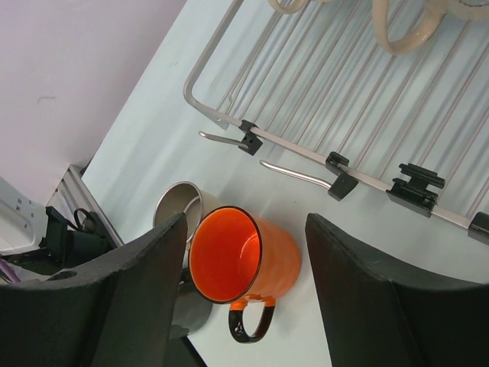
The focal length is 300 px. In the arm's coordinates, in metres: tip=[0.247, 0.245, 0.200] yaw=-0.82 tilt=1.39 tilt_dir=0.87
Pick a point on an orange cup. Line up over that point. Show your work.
Orange cup: pixel (244, 255)
Spot straight below the gripper: (355, 268)
Offset right in the image ≈ -0.118 m
Offset up in the image ≈ 0.024 m
Image right, in the arm's axes = (cos(yaw), sin(yaw)) = (cos(-0.82), sin(-0.82)) = (0.682, -0.731)
Image up, in the arm's axes = (-sin(yaw), cos(yaw)) = (0.731, 0.682)
Move = offset right · image right + offset up · image up = -0.118 · (0.682, -0.731) + 0.024 · (0.731, 0.682) = (-0.063, 0.103) m
New position = tip + move = (0.247, 0.245) + (-0.063, 0.103) = (0.184, 0.348) m
Length of the move = √((-0.063)² + 0.103²) = 0.121 m
Already lined up (within 0.02 m)? 0.121 ≥ 0.02, so no
